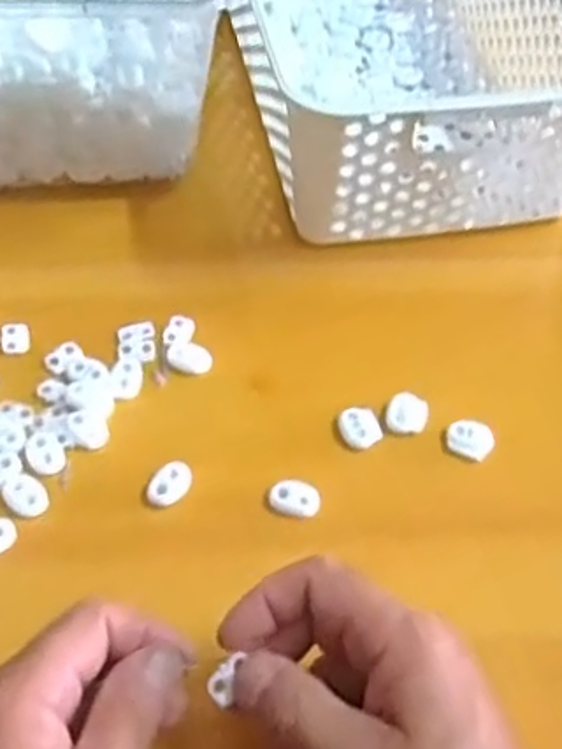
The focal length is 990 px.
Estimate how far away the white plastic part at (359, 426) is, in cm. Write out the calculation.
Edges: (336, 428), (382, 428)
Actual size ~ 2.3 cm
Size in pixels = 382 - 336 = 46 px
Distance = focal length * actual size / size in pixels = 990 * 2.3 / 46 = 49.5 cm
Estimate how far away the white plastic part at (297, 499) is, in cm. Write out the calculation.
Edges: (266, 499), (321, 499)
Actual size ~ 2.5 cm
Size in pixels = 321 - 266 = 55 px
Distance = focal length * actual size / size in pixels = 990 * 2.5 / 55 = 45.0 cm
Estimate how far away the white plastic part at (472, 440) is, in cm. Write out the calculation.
Edges: (444, 440), (495, 440)
Actual size ~ 2.5 cm
Size in pixels = 495 - 444 = 51 px
Distance = focal length * actual size / size in pixels = 990 * 2.5 / 51 = 48.5 cm
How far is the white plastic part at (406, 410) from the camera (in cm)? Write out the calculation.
Edges: (383, 413), (429, 413)
Actual size ~ 2.3 cm
Size in pixels = 429 - 383 = 46 px
Distance = focal length * actual size / size in pixels = 990 * 2.3 / 46 = 49.5 cm
